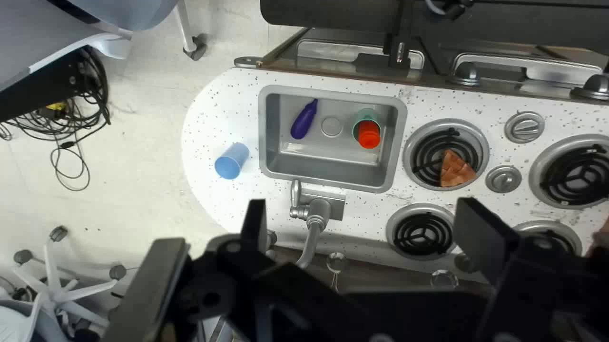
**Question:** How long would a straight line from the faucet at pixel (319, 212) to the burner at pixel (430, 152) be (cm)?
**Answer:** About 23.1 centimetres.

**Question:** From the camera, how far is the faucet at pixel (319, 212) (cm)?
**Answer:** About 67.3 centimetres.

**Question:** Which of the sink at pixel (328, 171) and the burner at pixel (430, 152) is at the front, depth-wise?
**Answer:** The burner.

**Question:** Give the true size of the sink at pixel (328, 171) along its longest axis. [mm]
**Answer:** About 254 millimetres.

